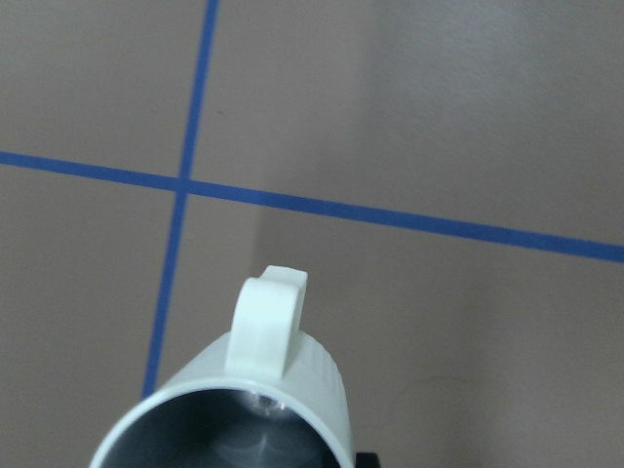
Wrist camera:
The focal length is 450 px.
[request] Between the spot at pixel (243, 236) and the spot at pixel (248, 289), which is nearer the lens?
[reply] the spot at pixel (248, 289)
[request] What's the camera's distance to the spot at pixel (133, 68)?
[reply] 35.0 cm
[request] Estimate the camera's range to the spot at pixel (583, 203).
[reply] 27.4 cm
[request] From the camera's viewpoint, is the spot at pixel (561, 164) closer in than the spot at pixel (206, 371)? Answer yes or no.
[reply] no
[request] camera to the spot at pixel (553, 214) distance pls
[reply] 27.8 cm
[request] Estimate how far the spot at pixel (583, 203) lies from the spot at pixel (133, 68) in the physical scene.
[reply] 33.3 cm
